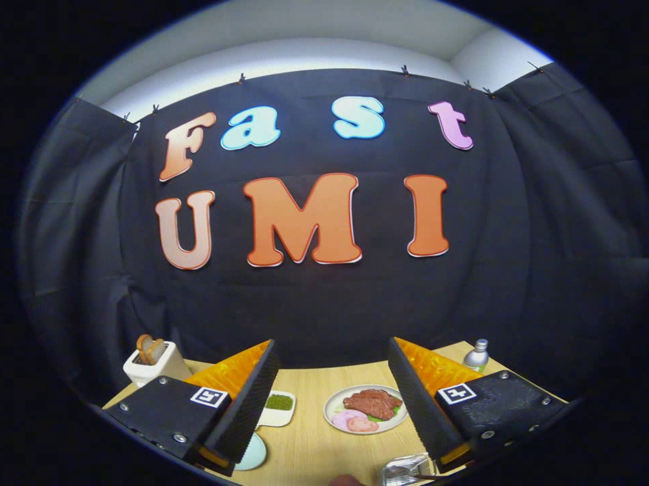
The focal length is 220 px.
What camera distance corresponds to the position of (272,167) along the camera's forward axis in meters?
0.649

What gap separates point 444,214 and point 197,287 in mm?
925

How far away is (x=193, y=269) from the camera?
714 millimetres

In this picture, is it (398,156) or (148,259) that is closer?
(398,156)

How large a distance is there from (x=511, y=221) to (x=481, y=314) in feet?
1.450

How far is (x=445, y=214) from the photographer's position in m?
0.648

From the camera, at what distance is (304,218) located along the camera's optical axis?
666mm

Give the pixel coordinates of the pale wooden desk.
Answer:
(307, 439)

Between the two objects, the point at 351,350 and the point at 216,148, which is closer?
the point at 216,148

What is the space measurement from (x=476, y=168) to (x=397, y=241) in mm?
443

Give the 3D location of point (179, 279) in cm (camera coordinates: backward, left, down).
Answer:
(-72.5, 57.1, 15.5)

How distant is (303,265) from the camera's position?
689 millimetres

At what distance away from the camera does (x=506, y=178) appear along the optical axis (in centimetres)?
60.1

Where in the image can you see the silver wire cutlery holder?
[405, 470]

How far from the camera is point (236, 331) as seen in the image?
0.741m

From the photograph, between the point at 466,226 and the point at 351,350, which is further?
the point at 351,350

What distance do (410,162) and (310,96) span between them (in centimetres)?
43.2

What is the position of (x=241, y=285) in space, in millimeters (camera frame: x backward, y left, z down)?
(-710, 287, 163)

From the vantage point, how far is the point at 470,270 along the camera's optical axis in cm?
68.2
